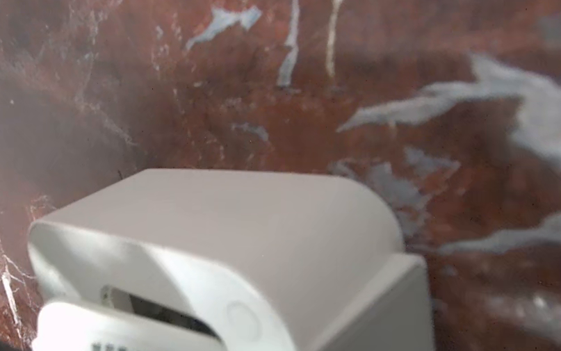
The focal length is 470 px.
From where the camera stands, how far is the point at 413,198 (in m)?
0.099

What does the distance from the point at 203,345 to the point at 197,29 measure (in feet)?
0.220

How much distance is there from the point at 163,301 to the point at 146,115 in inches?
2.38

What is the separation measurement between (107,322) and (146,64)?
68mm

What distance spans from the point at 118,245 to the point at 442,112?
0.205 feet

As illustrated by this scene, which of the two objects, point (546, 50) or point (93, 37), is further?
point (93, 37)

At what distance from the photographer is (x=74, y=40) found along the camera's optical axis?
5.41 inches

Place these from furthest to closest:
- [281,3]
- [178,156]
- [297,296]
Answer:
[178,156], [281,3], [297,296]

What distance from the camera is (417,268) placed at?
0.315ft

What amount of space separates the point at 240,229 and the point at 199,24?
0.050m

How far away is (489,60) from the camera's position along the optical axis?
86 millimetres

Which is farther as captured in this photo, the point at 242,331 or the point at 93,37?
the point at 93,37

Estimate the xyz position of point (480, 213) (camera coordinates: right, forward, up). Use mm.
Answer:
(32, 94, -6)

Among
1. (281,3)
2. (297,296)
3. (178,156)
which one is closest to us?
(297,296)

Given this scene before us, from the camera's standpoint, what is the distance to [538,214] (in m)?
0.090

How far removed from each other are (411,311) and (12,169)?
0.175 metres

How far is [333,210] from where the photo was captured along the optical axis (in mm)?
95

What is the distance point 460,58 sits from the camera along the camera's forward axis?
0.087 meters

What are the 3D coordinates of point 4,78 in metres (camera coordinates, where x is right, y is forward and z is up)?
(-0.111, 0.169, 0.038)

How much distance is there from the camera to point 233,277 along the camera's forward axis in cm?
7.5

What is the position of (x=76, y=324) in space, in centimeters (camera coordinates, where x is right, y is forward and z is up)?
(-4.0, 8.5, -2.8)

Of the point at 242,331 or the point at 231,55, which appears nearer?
the point at 242,331

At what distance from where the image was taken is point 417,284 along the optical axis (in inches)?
3.79
